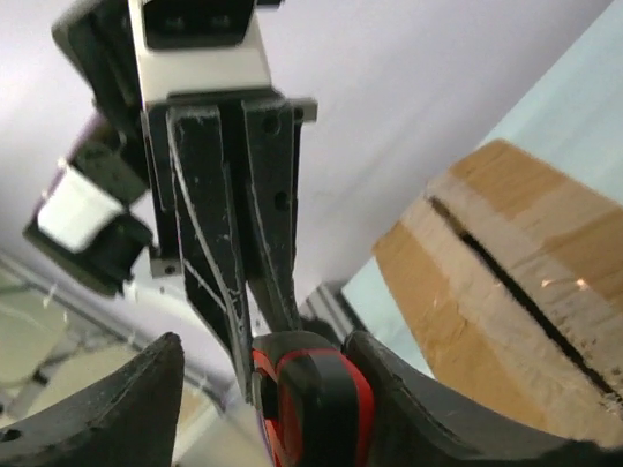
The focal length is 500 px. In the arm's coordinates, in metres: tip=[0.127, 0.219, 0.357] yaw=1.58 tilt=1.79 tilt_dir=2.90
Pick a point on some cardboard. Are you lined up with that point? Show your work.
Cardboard: pixel (580, 322)
Where the gripper would land if it went straight down: (264, 336)
Offset right in the picture ≈ 0.064 m
Offset up in the picture ≈ 0.065 m
Picture right, in the arm's axes = (cos(yaw), sin(yaw)) = (cos(1.58), sin(1.58)) = (-0.009, 1.000)
Picture up, in the arm's axes = (-sin(yaw), cos(yaw)) = (-1.000, -0.009)
Move = offset right × picture right + offset up × picture up = 0.064 × (-0.009, 1.000) + 0.065 × (-1.000, -0.009) = (-0.066, 0.063) m
Target = tip + move = (0.127, 0.219) + (-0.066, 0.063) = (0.061, 0.282) m
Length of the move = √((-0.066)² + 0.063²) = 0.091 m
Lined up (within 0.02 m)? 0.091 ≥ 0.02, so no
